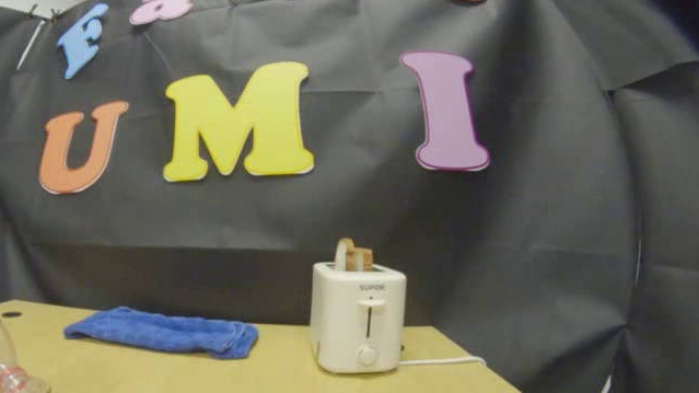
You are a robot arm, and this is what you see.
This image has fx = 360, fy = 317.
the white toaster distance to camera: 448 mm
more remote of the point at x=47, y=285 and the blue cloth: the point at x=47, y=285
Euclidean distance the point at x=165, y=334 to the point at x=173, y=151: 494 mm
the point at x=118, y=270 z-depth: 690 mm
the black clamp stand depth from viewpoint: no black clamp stand in this image
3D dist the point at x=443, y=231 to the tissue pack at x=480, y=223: tissue pack not found
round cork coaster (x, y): not in view
